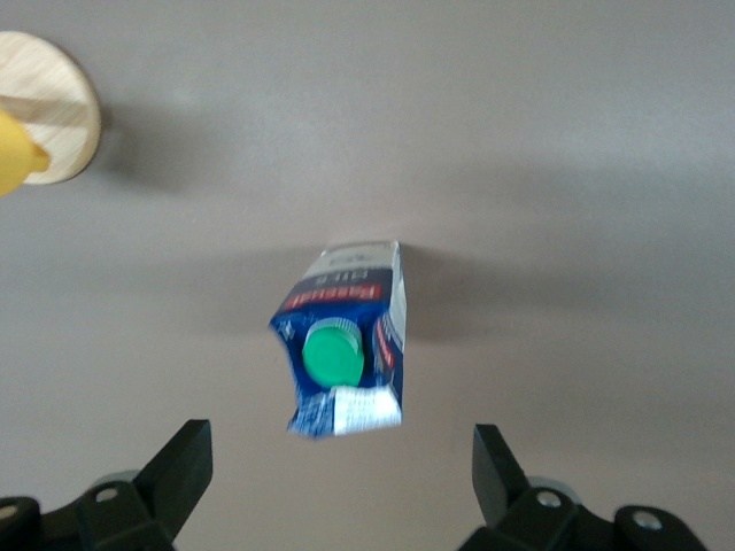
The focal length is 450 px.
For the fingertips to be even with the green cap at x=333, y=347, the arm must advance 2.7in.
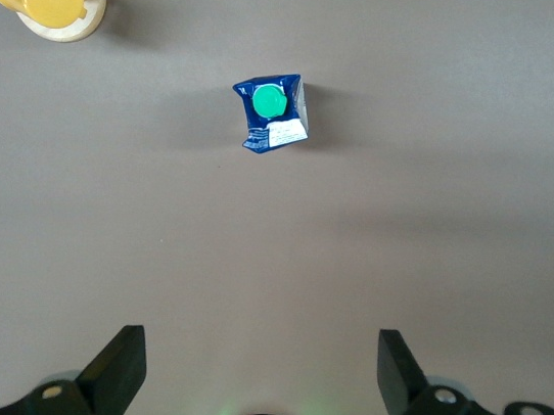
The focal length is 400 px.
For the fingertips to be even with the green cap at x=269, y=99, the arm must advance 9.2in.
